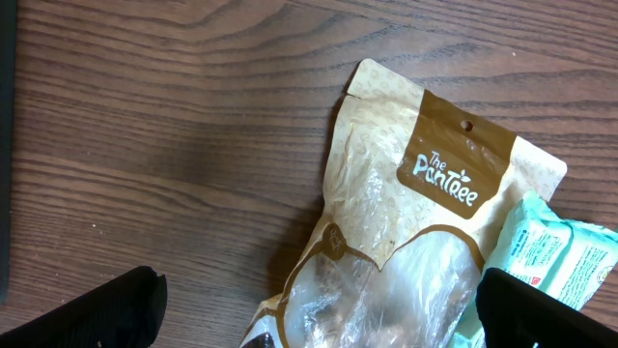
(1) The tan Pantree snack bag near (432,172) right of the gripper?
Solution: Yes
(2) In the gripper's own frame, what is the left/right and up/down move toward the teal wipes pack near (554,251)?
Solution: Move 5.6 inches right and 1.9 inches down.
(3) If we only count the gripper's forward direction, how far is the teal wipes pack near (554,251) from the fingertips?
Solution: 2.8 inches more.
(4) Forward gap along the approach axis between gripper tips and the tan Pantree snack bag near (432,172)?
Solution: 3.7 inches along the approach axis.
